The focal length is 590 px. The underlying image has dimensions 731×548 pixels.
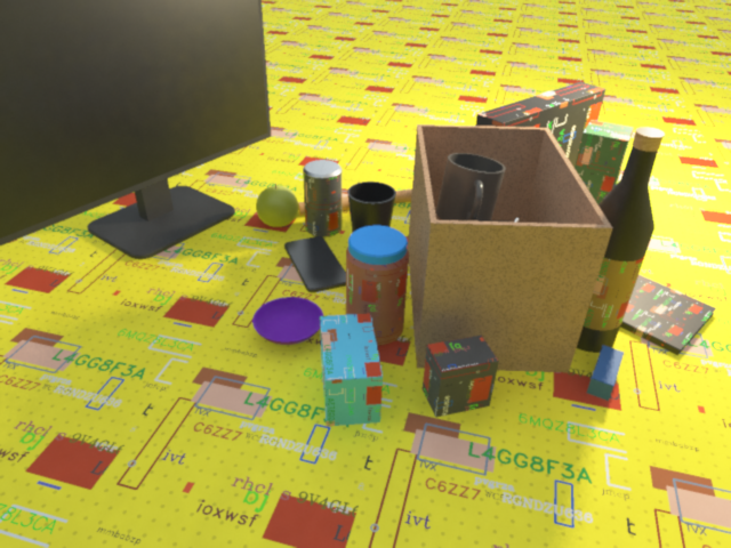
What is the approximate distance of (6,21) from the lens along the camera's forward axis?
2.454 feet

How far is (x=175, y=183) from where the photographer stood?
1198 millimetres

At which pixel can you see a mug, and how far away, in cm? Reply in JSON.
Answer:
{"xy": [470, 187], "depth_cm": 81.6}

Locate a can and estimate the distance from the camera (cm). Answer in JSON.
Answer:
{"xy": [322, 198], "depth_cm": 98.6}

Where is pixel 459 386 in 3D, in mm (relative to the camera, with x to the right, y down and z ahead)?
(110, 131, 682)

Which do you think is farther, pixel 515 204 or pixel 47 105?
pixel 515 204

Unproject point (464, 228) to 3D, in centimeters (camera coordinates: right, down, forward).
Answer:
(10.9, -5.0, 64.9)

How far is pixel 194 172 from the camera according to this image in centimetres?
123.9

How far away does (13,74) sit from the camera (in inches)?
30.59

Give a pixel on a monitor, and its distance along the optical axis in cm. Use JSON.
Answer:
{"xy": [125, 112], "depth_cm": 92.5}

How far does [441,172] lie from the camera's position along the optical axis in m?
0.930

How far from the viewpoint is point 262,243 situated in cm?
101.5

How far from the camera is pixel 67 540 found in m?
0.567

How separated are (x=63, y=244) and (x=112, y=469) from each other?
0.510 metres

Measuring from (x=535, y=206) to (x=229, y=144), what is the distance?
1.908ft

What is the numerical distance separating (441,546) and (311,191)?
0.602 m

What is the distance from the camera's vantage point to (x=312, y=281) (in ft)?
2.995

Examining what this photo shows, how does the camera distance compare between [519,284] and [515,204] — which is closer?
[519,284]

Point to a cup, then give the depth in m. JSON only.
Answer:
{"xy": [370, 210], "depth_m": 0.925}

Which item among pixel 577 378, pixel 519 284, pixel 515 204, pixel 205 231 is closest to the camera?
pixel 519 284

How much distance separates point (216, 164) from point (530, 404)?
861mm
